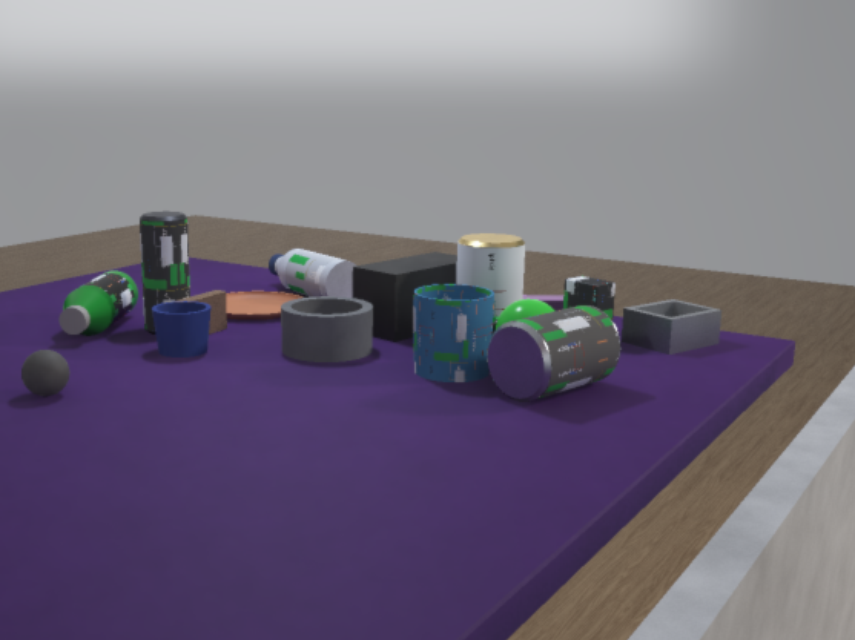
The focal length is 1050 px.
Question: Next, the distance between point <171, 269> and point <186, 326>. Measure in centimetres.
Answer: 10.6 cm

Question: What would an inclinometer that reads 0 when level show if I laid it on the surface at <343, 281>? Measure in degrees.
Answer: 90 degrees

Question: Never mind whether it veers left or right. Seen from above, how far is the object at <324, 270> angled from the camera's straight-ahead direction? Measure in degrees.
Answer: 40 degrees

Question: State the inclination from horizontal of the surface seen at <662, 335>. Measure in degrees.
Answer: 90 degrees

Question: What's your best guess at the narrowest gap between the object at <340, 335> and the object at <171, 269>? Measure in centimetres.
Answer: 12.6 cm

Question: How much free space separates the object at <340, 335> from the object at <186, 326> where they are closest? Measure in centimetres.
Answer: 7.4 cm

